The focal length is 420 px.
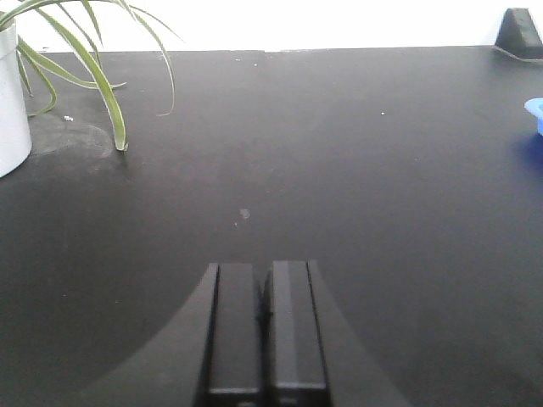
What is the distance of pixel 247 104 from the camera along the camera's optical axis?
1.929ft

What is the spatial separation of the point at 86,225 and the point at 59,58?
0.51m

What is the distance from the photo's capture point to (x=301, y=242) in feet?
1.15

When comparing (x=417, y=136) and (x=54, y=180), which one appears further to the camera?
(x=417, y=136)

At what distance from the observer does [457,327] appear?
280 millimetres

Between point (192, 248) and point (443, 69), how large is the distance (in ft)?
1.89

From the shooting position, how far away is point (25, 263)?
32.4cm

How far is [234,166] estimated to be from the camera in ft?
1.48

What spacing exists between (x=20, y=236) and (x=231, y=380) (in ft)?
1.10

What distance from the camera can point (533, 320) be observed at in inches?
11.22

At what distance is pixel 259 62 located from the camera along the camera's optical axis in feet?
2.42

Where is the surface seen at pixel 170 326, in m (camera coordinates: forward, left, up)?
(0.090, 0.019, -0.030)

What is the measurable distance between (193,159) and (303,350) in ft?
1.28

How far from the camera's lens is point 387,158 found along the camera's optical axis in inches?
18.28

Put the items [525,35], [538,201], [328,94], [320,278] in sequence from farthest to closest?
1. [525,35]
2. [328,94]
3. [538,201]
4. [320,278]

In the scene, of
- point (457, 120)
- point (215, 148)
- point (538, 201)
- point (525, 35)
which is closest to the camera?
point (538, 201)

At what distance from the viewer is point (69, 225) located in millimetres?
364

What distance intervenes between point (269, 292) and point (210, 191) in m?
0.31

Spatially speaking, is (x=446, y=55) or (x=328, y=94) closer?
(x=328, y=94)

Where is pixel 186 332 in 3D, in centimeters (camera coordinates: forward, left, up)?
(8.6, 1.6, -3.0)

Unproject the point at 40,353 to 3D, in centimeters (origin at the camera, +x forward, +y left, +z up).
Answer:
(26.0, 13.7, -10.4)

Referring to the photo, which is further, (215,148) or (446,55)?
(446,55)

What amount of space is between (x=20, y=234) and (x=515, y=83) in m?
0.71
